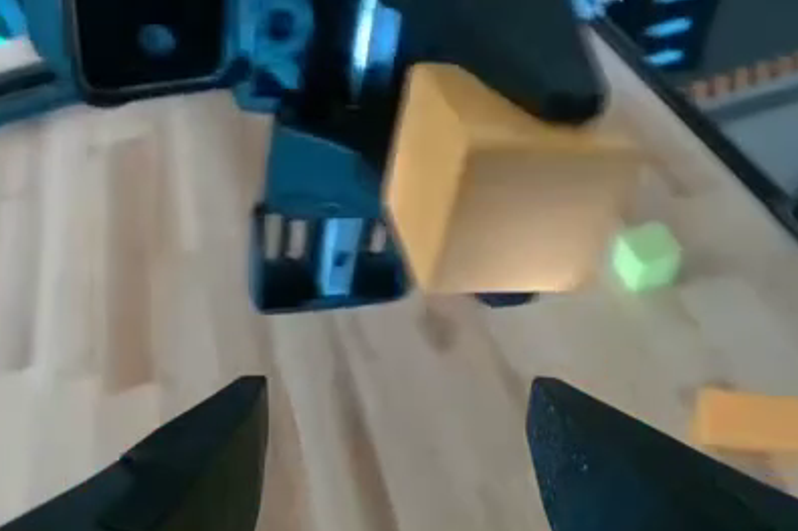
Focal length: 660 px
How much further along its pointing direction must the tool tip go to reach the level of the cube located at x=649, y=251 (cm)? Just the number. 31.2
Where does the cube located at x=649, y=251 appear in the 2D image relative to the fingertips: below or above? Above
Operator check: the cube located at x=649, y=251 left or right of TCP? right
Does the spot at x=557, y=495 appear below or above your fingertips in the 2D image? Below
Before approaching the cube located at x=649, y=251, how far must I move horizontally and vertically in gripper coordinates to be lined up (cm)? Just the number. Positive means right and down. 18.3, 6.1
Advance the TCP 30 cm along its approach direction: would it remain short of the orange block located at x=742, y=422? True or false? False
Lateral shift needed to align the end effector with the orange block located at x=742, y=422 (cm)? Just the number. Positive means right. 20.7
